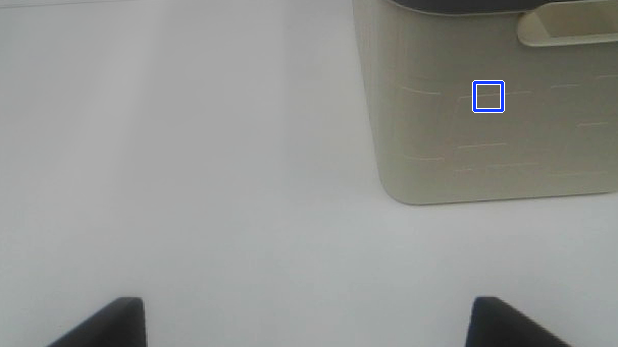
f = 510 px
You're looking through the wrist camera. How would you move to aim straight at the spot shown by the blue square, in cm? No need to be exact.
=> right: 12 centimetres / up: 2 centimetres
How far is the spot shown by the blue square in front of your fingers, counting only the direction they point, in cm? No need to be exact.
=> roughly 23 centimetres
